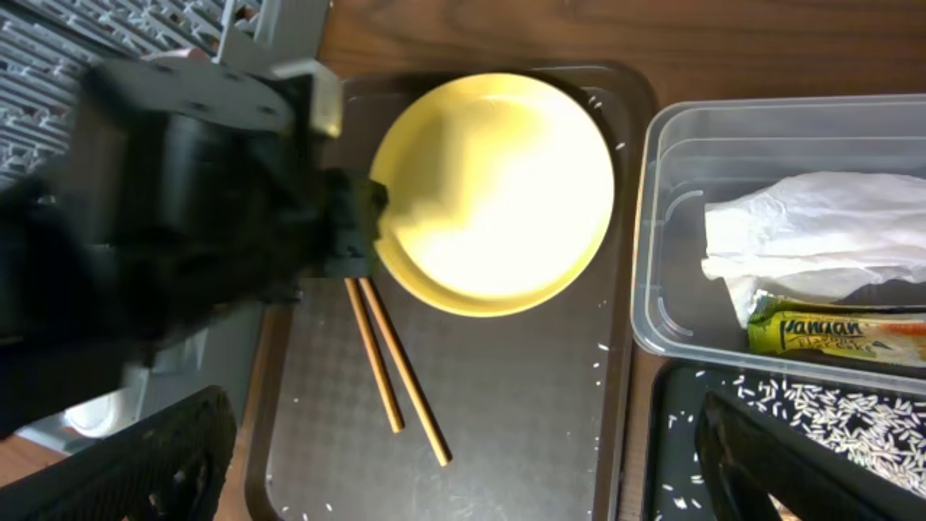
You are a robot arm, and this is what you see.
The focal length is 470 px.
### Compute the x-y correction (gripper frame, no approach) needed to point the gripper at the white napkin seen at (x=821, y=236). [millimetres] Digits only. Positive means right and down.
[212, 31]

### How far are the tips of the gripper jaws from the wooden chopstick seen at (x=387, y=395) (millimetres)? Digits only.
296

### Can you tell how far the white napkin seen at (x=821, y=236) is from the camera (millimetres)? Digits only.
274

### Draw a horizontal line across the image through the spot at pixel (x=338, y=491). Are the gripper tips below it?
no

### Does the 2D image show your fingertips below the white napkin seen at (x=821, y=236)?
yes

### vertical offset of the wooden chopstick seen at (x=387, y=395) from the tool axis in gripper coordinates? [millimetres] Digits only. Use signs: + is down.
184

